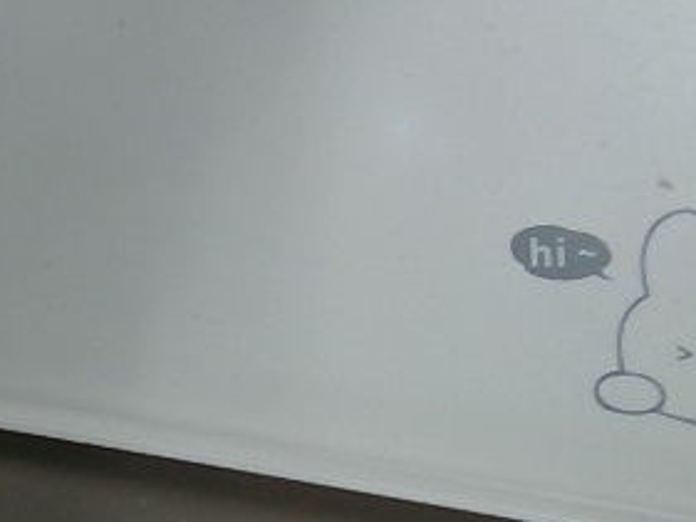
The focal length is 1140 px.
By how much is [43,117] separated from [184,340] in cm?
8.2

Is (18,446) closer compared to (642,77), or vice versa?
(18,446)

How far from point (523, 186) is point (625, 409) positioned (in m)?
0.07

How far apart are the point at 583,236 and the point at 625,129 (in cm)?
3.5

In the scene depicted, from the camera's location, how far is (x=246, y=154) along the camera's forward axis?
0.35 metres

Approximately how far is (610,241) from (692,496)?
0.08 metres

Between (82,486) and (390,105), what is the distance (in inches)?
5.73

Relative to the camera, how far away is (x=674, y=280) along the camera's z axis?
0.34 metres

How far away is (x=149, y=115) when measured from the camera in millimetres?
348

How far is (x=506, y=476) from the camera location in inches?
12.82

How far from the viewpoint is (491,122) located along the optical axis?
353 mm

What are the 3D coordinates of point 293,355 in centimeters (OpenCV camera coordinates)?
(-1.6, 2.7, 33.2)

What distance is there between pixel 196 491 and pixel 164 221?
0.08m

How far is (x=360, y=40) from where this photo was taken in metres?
0.36

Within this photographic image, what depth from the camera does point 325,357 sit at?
0.33 m

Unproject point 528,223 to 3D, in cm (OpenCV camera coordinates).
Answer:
(5.2, -1.0, 34.5)

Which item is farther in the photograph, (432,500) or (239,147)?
(239,147)

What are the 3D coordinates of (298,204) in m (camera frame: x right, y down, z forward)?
(-0.015, -0.017, 0.343)

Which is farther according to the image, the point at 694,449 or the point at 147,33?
the point at 147,33

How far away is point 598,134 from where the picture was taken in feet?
1.16

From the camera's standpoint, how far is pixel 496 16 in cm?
36.1
